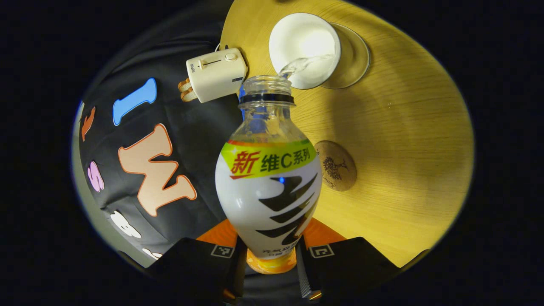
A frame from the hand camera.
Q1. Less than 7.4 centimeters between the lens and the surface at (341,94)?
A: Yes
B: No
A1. B: No

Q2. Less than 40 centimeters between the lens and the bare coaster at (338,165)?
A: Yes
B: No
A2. A: Yes

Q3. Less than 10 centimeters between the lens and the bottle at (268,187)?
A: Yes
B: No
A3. A: Yes

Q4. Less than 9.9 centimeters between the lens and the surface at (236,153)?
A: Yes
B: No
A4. A: Yes

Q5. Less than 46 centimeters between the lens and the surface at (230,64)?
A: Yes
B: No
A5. A: Yes

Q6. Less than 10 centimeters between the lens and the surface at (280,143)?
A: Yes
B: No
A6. A: Yes

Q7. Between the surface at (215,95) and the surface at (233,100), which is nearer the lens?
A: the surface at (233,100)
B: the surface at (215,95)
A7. B: the surface at (215,95)

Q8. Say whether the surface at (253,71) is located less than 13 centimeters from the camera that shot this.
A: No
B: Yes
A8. A: No

